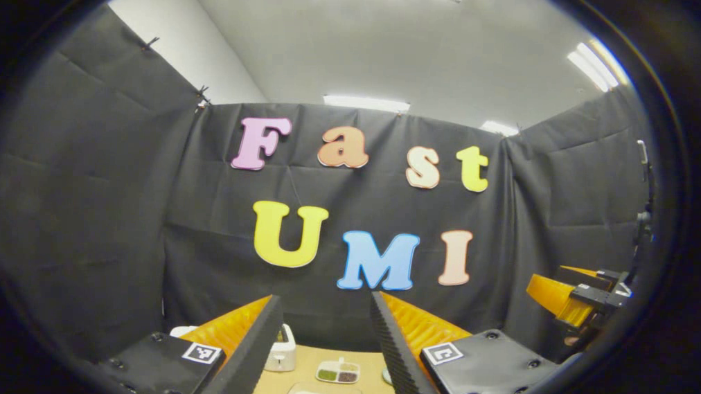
The white rice cooker at x=285, y=352 — depth in cm? Roughly is fine.
Answer:
58 centimetres
What distance separates the spot at pixel x=274, y=209 from the camera in cm? Roughly is fine.
Answer:
100 centimetres
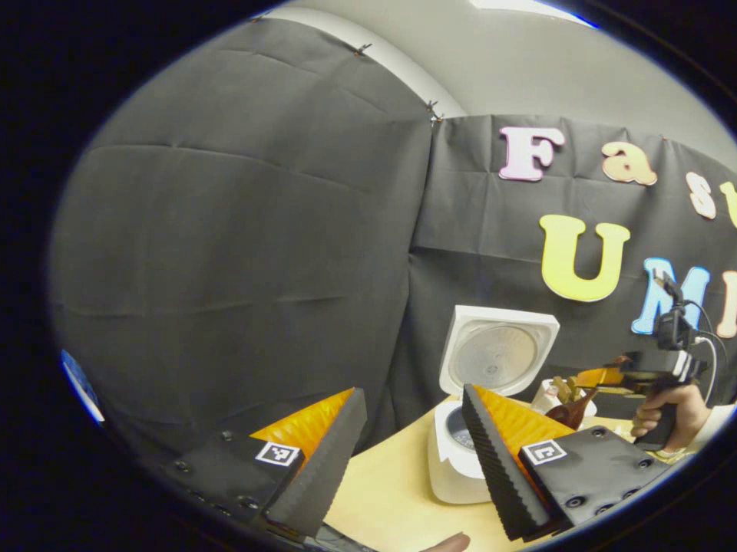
The white holder at x=546, y=395 — depth in cm? Roughly is fine.
Answer:
43 centimetres
What distance separates the spot at pixel x=338, y=270 from the camera in cm? Roughly is fine.
Answer:
81 centimetres
